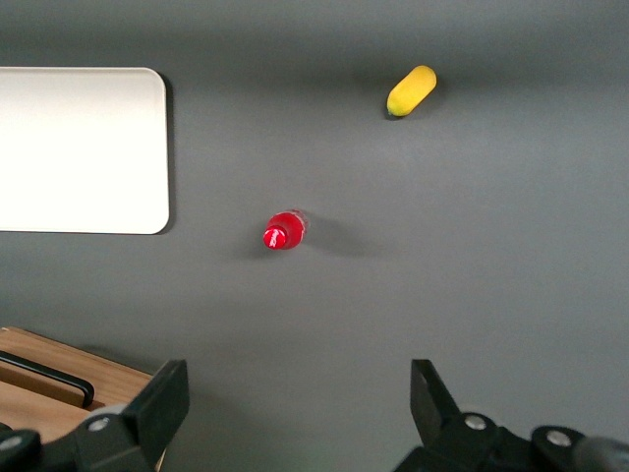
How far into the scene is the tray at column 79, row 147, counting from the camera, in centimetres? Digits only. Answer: 62.3
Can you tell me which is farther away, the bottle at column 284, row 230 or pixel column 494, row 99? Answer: pixel column 494, row 99
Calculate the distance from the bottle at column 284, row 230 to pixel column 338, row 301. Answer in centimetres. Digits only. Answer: 23.2
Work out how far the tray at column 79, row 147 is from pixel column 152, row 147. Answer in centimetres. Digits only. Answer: 12.6
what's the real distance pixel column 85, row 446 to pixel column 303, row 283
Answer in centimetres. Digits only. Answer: 55.1
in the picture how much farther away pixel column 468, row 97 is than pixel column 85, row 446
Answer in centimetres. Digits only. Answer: 50.3
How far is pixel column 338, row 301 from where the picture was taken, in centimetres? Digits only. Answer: 63.9
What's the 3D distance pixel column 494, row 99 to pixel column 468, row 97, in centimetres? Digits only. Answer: 4.2
